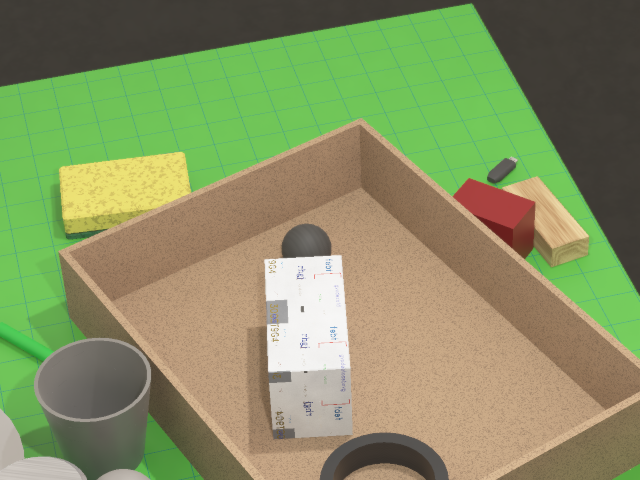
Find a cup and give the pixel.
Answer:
[96, 393]

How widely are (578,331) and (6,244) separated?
1.701ft

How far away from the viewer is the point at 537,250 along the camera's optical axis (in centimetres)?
159.0

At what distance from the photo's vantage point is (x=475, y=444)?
4.665ft

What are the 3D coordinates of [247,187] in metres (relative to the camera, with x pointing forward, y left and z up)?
(1.576, 0.062, 0.045)

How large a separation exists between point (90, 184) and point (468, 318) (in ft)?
1.20

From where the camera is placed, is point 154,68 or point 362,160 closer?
point 362,160

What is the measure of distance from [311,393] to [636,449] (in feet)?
0.82

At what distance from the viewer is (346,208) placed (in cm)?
163.9

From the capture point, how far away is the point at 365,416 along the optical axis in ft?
4.75

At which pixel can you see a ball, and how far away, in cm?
(306, 242), 154.7 cm

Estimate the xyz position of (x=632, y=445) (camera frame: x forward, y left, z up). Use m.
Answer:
(1.383, -0.235, -0.154)

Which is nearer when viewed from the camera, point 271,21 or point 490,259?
point 490,259

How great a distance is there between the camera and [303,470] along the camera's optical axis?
140.8 centimetres

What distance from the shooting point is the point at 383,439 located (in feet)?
4.58

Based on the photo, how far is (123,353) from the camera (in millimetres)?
1410

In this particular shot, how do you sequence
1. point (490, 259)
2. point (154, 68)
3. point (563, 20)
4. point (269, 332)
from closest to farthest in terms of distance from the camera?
point (269, 332)
point (490, 259)
point (154, 68)
point (563, 20)

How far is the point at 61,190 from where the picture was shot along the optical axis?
1.64m

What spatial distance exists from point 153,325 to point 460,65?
45.2 centimetres
